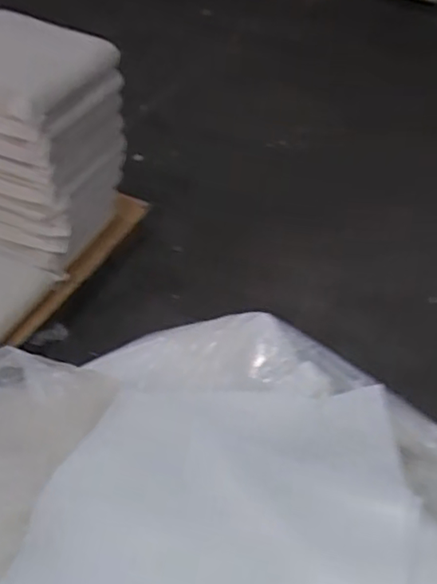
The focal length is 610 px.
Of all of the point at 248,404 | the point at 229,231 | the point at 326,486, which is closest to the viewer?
the point at 326,486

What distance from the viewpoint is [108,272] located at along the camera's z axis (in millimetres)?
1879

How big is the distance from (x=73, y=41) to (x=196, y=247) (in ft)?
2.58

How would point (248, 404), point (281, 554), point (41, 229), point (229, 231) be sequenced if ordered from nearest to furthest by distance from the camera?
point (281, 554) < point (248, 404) < point (41, 229) < point (229, 231)

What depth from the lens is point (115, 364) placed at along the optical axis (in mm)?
1208

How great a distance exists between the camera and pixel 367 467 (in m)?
1.04

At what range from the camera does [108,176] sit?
191.4 cm

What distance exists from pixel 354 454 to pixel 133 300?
3.201 feet

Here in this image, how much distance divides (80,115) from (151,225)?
0.62m

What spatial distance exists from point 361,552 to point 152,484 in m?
0.34

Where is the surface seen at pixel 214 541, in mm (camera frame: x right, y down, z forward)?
(-6, 382, 914)

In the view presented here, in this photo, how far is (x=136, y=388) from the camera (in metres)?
1.17

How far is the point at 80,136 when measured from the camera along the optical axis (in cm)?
163.6

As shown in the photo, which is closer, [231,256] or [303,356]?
[303,356]

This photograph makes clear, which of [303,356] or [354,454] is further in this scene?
[303,356]

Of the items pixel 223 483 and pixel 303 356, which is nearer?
pixel 223 483

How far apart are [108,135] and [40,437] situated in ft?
3.28

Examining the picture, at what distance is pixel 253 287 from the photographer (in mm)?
2163

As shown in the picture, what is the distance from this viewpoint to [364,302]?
2172mm

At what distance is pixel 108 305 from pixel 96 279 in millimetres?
86

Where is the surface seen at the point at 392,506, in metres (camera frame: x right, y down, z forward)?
(0.266, 0.329, 0.942)

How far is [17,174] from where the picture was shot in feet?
5.24

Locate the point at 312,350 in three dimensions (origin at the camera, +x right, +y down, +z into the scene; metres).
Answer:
(0.186, 0.119, 1.237)
